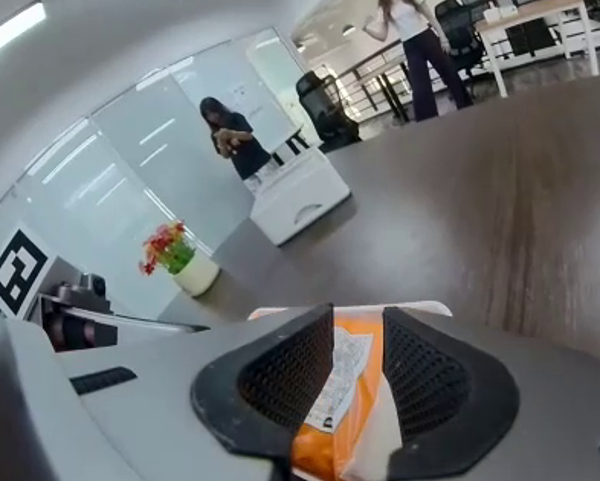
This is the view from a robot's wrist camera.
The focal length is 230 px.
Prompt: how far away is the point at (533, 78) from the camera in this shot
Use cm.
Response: 112.8

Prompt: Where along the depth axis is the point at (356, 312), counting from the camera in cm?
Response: 18.2

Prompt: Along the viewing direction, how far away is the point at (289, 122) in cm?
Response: 314.0

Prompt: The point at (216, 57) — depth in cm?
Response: 250.1

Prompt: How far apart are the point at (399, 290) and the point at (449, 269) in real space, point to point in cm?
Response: 5.7

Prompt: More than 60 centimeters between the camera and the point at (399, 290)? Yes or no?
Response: No.

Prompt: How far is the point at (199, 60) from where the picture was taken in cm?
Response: 241.2

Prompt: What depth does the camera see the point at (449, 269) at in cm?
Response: 20.1

